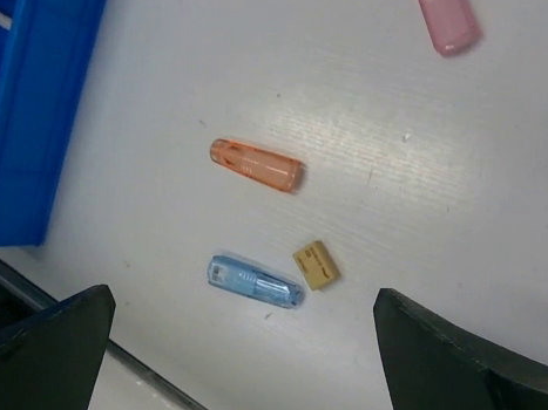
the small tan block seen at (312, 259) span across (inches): 0.9
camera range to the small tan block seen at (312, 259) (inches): 13.6
